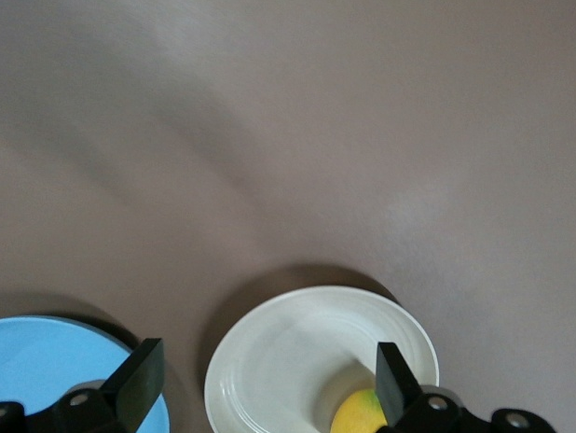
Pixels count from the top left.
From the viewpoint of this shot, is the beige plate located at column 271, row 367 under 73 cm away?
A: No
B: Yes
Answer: B
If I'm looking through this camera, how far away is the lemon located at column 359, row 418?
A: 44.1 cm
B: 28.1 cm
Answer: B
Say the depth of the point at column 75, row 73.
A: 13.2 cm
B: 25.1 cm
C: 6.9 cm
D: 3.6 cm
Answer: B
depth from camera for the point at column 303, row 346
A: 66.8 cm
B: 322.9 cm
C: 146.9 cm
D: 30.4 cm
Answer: D
